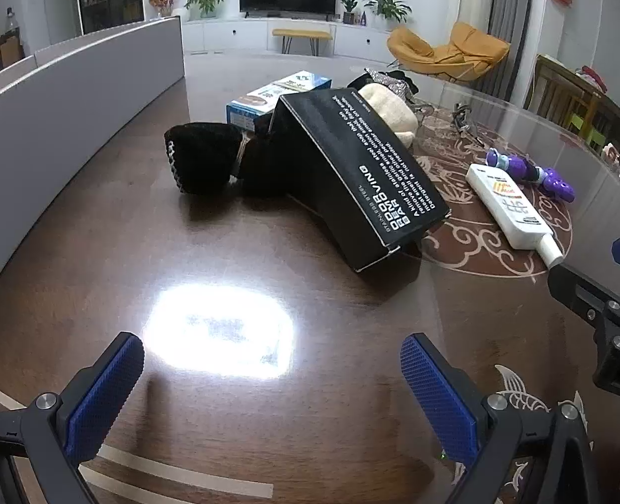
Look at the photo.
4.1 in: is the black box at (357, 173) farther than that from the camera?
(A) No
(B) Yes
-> B
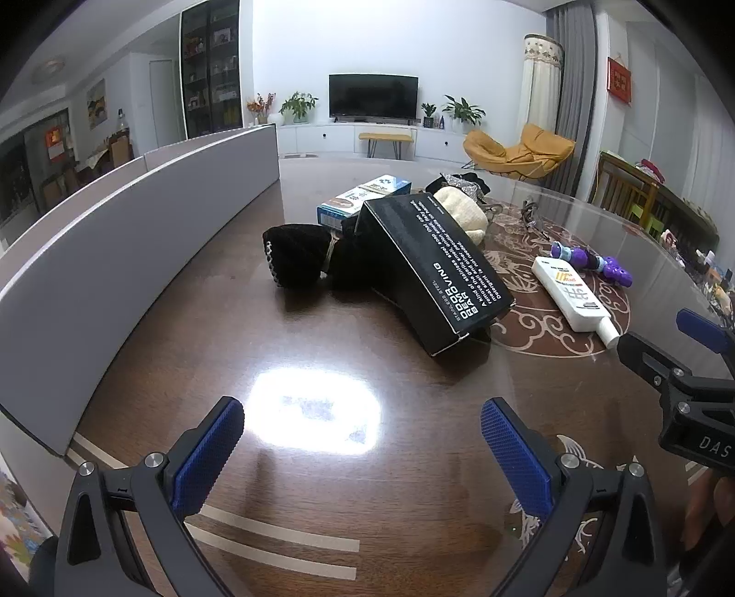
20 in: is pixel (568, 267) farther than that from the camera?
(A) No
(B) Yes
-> A
